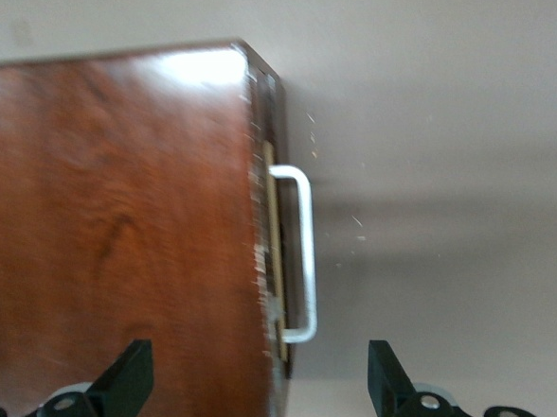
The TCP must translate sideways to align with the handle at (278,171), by 0.6 centimeters to the right.
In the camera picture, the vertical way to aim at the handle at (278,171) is up.
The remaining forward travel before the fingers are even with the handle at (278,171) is 15.1 centimeters.
